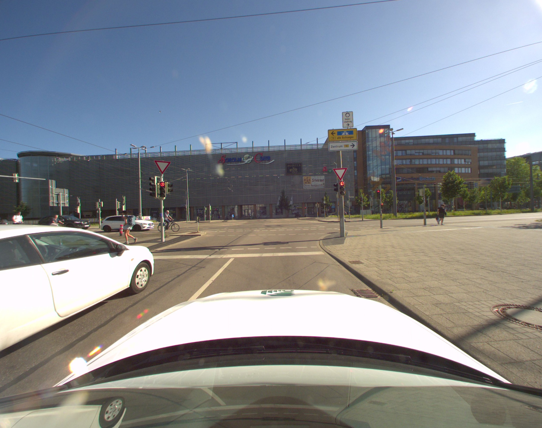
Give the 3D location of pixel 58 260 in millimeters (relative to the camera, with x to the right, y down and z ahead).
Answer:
(-2747, 597, 2578)

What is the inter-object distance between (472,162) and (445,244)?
310 feet

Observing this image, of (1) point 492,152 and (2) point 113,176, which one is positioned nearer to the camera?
(2) point 113,176

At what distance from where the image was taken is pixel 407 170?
230 feet

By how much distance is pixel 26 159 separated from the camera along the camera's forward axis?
231ft

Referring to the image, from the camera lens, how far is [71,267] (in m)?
2.67

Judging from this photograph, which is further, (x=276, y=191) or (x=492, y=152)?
(x=492, y=152)

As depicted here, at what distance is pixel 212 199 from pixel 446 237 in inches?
2570

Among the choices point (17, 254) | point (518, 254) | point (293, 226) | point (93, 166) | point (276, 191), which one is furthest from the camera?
point (93, 166)

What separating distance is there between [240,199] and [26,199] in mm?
75255

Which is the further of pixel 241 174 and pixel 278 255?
pixel 241 174

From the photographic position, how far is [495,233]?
9.73 m

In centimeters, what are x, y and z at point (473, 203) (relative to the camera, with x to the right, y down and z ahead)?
(7204, -336, 7343)

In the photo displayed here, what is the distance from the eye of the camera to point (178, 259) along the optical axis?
686 cm

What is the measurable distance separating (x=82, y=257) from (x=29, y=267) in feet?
2.12

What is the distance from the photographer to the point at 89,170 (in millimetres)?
69762

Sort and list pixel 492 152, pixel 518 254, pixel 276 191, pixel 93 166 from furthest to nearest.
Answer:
pixel 492 152, pixel 93 166, pixel 276 191, pixel 518 254

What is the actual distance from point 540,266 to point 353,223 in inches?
705

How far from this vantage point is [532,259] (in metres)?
4.96

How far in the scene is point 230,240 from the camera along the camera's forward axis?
11.6 m

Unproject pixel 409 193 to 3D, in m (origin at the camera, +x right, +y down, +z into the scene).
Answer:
(46.92, -6.68, 70.79)

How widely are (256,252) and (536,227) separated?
1570 cm

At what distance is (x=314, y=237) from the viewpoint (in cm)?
1254
